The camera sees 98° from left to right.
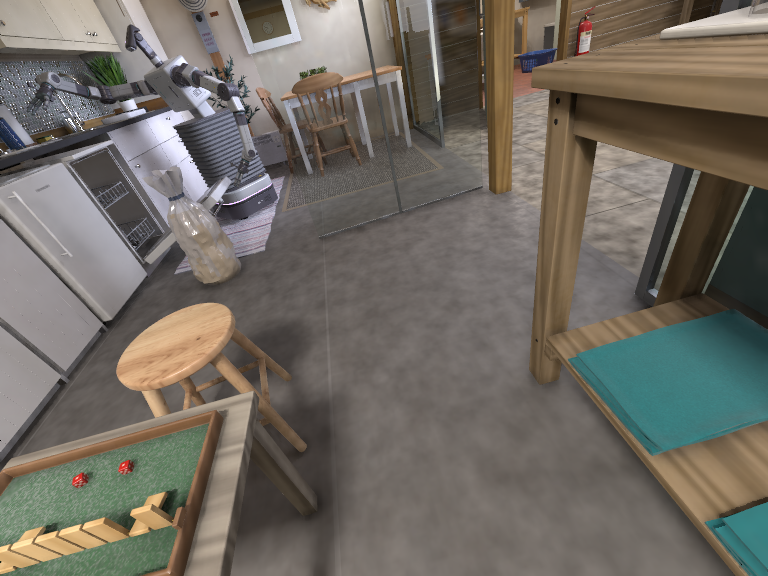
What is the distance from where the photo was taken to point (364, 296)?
5.230 feet

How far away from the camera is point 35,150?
65.16 inches

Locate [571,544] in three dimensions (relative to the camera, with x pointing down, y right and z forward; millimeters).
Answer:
(558, 408, 720)

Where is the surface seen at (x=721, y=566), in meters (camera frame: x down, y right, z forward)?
(0.545, 0.660, 0.648)

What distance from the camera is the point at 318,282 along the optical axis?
5.843 ft

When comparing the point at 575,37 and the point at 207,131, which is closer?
the point at 207,131

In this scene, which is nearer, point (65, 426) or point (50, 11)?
point (65, 426)

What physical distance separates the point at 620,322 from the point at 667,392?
0.233 metres

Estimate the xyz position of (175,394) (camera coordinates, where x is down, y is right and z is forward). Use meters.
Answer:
(0.430, -0.842, 1.337)

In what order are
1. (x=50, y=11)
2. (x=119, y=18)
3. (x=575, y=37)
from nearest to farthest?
(x=50, y=11), (x=119, y=18), (x=575, y=37)

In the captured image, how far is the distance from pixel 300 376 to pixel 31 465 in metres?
0.745

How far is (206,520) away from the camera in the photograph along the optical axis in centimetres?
48.2

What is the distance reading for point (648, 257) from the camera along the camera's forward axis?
1.135 m

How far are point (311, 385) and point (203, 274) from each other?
114.4cm

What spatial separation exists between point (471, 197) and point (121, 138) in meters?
2.523

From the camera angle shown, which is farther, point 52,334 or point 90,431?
point 52,334

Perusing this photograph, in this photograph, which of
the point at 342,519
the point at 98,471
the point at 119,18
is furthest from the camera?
the point at 119,18

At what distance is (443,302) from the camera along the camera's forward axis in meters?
1.439

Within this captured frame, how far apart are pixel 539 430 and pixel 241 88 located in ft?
14.460

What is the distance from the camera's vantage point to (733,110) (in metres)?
0.320

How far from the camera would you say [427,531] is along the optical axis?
793 millimetres

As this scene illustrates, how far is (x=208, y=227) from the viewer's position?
6.065 feet

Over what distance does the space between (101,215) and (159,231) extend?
1.869ft
